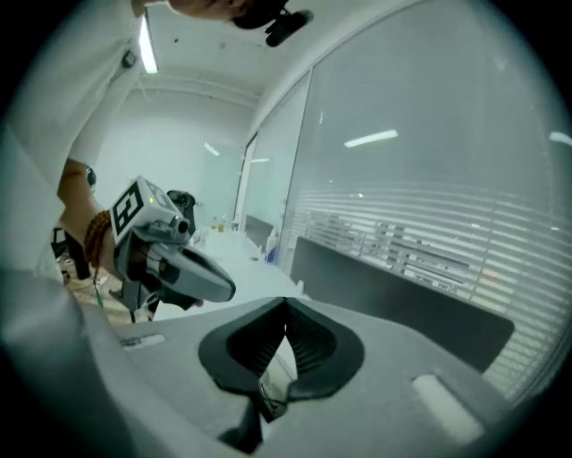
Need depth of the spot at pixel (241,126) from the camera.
2394 millimeters
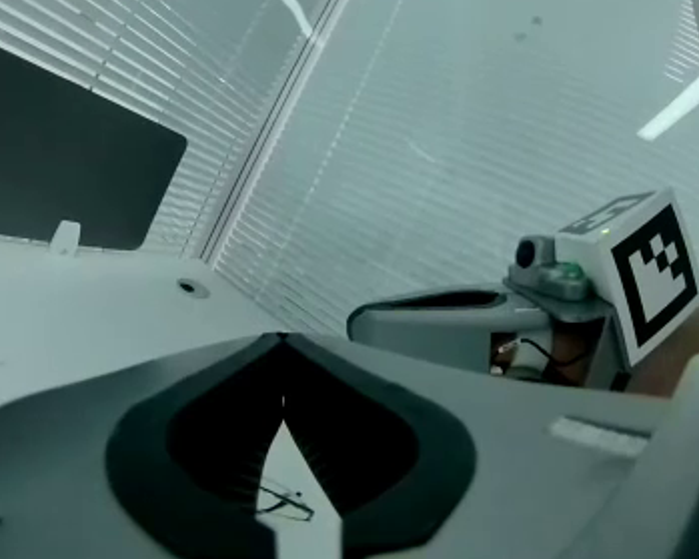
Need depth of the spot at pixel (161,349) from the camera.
367 millimeters
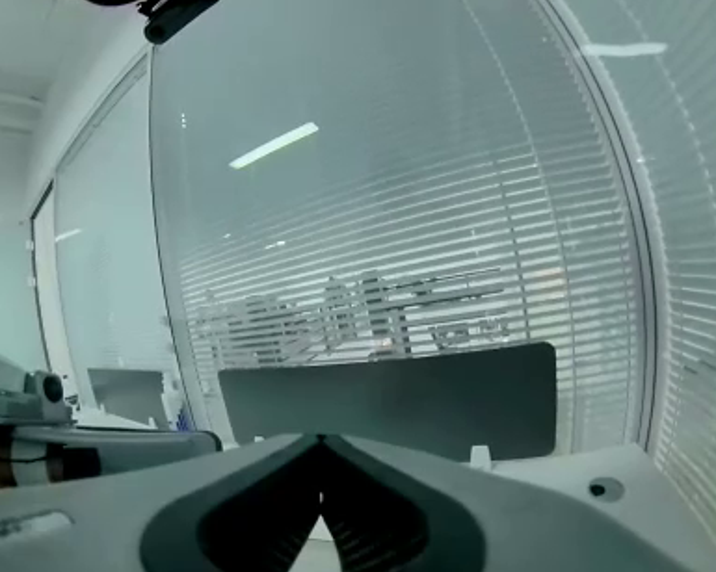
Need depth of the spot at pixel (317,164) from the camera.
605 millimeters
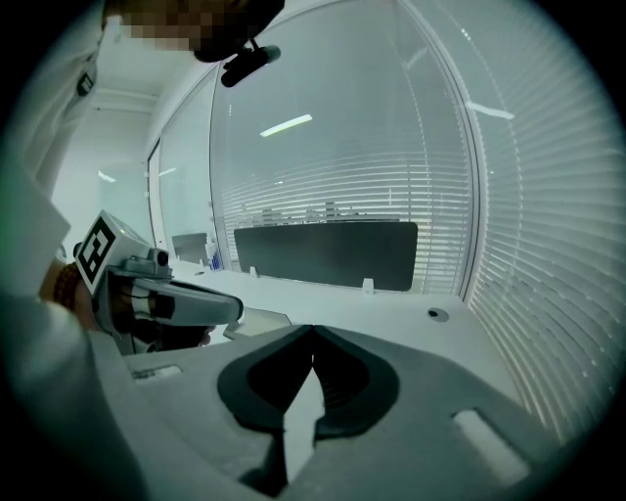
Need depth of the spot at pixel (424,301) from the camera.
419 millimeters
